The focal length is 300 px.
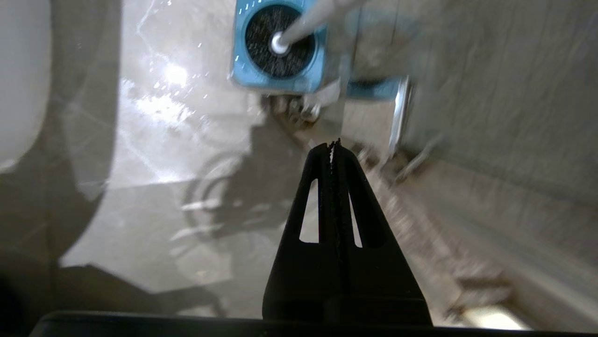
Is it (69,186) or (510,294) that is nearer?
(69,186)

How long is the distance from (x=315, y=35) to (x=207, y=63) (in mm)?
218

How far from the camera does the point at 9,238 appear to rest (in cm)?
45.9

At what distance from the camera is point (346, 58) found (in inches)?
20.36

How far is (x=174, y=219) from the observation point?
528 millimetres

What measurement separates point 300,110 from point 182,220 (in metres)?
0.287

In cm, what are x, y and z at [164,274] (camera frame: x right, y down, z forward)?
(-24.8, 19.1, 54.3)

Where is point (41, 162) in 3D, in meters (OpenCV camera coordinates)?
(-0.397, -0.010, 0.455)

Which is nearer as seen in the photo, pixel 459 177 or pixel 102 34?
pixel 102 34

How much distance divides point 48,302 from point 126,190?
228 mm

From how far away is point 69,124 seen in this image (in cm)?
45.5

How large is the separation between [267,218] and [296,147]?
14.6cm

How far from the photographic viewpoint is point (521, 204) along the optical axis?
671 mm

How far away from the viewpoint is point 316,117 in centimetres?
41.8

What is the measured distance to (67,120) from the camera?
453 millimetres

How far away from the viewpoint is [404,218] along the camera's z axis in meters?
0.622

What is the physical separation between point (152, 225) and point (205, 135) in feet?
0.603

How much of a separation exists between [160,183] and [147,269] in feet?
0.528

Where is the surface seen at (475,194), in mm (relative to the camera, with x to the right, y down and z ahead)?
(373, 54, 636)

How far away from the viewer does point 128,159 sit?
48.8 centimetres

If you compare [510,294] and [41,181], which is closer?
[41,181]
